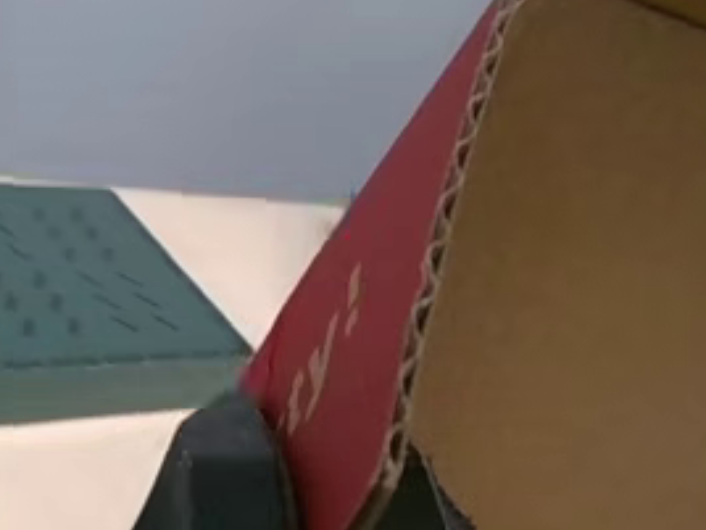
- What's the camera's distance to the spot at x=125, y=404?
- about 17.4 in
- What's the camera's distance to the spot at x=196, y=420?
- about 3.1 in
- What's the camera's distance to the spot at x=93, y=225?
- about 21.0 in
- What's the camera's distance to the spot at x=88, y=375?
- about 16.6 in
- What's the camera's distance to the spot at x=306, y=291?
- about 3.6 in
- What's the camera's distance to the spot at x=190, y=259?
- about 23.9 in
